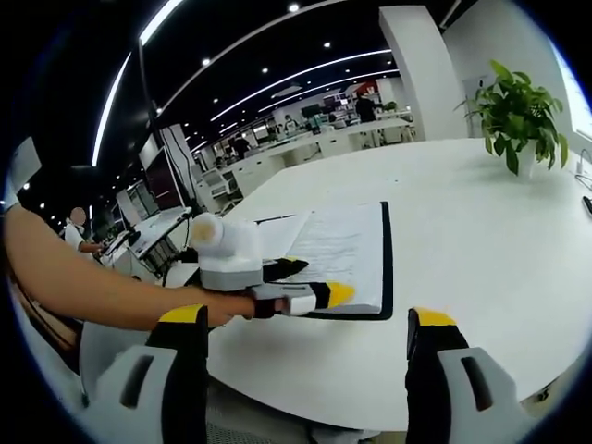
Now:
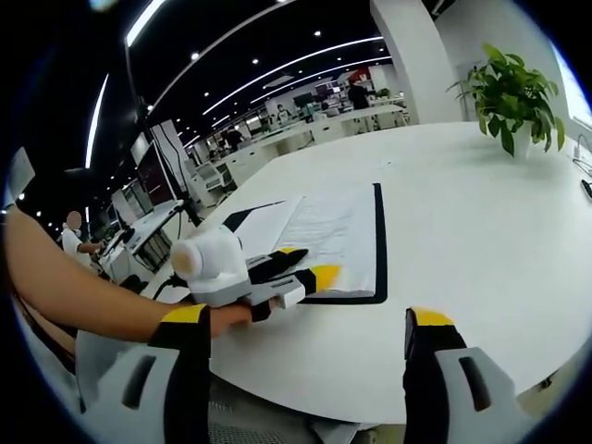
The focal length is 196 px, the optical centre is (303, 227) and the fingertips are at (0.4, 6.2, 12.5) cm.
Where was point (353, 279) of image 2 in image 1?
[361, 297]
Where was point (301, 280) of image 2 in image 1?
[313, 290]
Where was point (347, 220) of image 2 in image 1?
[355, 239]
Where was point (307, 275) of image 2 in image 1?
[320, 286]
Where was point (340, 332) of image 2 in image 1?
[349, 346]
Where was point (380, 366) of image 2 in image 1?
[385, 378]
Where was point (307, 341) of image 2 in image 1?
[316, 354]
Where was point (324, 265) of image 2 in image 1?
[333, 281]
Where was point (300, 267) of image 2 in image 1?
[310, 280]
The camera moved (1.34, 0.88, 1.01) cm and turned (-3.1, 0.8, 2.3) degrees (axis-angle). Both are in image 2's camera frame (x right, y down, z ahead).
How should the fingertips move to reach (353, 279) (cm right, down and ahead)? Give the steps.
Same point in image 1: (361, 297)
Lens distortion: small
Without the rotation = (361, 297) rotated by (3.1, -0.8, -2.3) degrees = (360, 283)
Parallax in x = 360 - 353 = 7 px, too small to triangulate
Depth ≈ 23.6 cm
Right of the camera ≈ 6.3 cm
Down from the camera ≈ 6.6 cm
From the fingertips = (right, down, depth) - fingertips = (6.3, 6.6, 23.6) - (0.4, 6.2, 12.5) = (5.9, 0.4, 11.1) cm
Between the fingers? no
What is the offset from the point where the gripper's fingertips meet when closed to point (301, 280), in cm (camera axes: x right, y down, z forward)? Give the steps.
Same point in image 1: (313, 290)
Lens distortion: small
Without the rotation = (313, 290) rotated by (3.1, -0.8, -2.3) degrees = (312, 278)
Parallax in x = 312 - 301 = 11 px
Pixels from centre = 312 - 303 = 9 px
Depth = (focal length × move right - pixels from centre × move ahead) / parallax = (196 × 1.34 - 9 × 1.01) / 11 = (262.64 - 9.09) / 11 = 253.55 / 11 = 23.1 cm
Right of the camera ≈ -0.3 cm
Down from the camera ≈ 6.5 cm
From the fingertips = (right, down, depth) - fingertips = (-0.3, 6.5, 23.1) - (0.4, 6.2, 12.5) = (-0.7, 0.3, 10.6) cm
Between the fingers? no
